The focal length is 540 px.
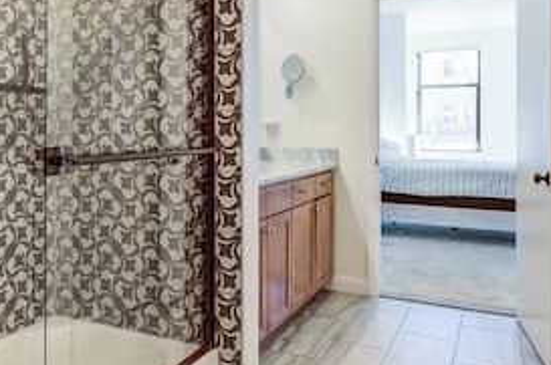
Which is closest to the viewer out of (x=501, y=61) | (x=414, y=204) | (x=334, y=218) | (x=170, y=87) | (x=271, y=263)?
(x=170, y=87)

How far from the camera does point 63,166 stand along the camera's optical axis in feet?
4.98

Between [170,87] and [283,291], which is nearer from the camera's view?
[170,87]

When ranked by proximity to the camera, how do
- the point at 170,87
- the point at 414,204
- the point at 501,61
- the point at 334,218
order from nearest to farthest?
the point at 170,87, the point at 334,218, the point at 414,204, the point at 501,61

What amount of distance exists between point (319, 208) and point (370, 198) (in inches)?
15.7

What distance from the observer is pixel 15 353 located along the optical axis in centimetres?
204

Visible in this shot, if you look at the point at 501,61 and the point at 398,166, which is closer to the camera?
the point at 398,166

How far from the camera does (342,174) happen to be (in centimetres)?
385

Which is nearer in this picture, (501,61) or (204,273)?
(204,273)

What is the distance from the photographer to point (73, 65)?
1.67 meters

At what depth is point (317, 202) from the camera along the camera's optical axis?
355 centimetres

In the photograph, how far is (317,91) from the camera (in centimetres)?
388

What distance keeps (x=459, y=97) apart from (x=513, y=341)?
5.65 metres

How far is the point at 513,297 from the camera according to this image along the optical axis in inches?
156

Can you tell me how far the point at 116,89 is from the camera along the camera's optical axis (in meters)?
1.82

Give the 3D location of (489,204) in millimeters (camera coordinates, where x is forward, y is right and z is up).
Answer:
(5506, 1919, -164)

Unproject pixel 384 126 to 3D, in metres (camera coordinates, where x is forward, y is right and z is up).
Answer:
(7.49, 1.37, 0.79)

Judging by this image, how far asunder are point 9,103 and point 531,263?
2.64 metres

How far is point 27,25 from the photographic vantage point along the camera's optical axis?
1.97 metres

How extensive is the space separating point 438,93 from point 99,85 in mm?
7279

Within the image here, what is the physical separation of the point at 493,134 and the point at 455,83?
868 millimetres

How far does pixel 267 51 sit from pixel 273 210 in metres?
1.63

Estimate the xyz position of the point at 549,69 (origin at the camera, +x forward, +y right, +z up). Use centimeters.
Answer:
(268, 122, 53)
